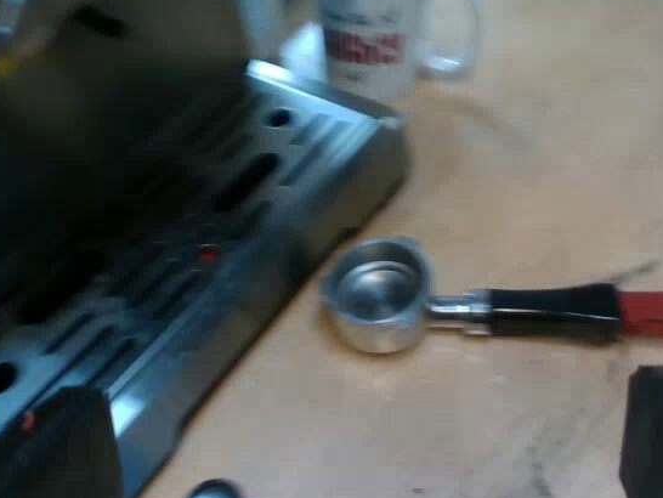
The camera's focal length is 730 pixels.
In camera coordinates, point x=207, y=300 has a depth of 38.1 cm.
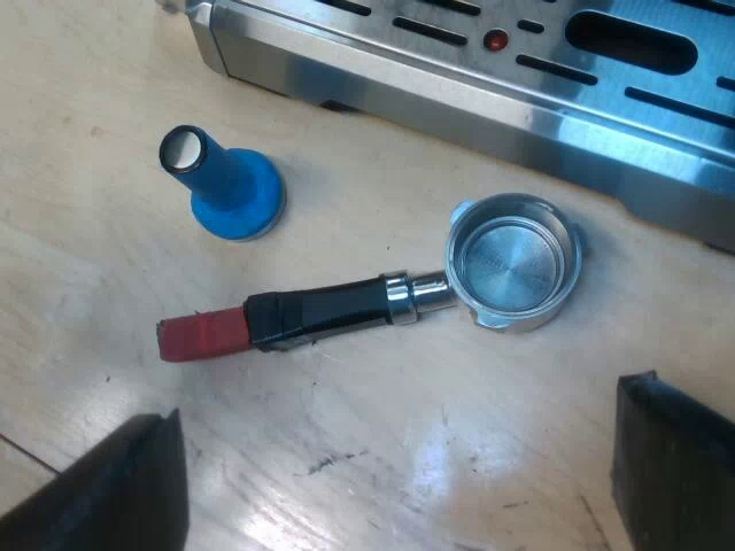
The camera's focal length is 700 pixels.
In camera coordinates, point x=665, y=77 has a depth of 29.3 cm.
